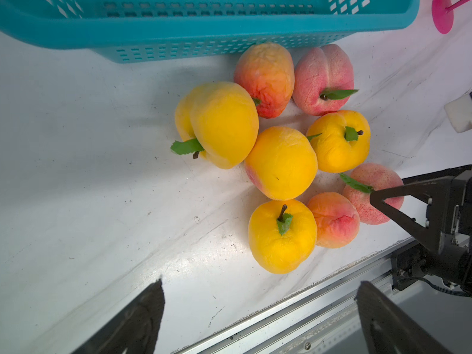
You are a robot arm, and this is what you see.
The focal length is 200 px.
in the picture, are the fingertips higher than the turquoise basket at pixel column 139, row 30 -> No.
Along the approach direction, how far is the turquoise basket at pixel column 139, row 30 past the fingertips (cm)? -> Roughly 7.7 cm.
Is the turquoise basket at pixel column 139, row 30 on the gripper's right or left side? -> Left.
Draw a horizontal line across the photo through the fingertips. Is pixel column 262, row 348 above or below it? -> Below.
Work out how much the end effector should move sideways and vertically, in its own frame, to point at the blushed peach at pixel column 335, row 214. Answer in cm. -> 9.6 cm right, 5.3 cm down.
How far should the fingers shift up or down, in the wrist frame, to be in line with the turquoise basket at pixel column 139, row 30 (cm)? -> 10.7 cm up.
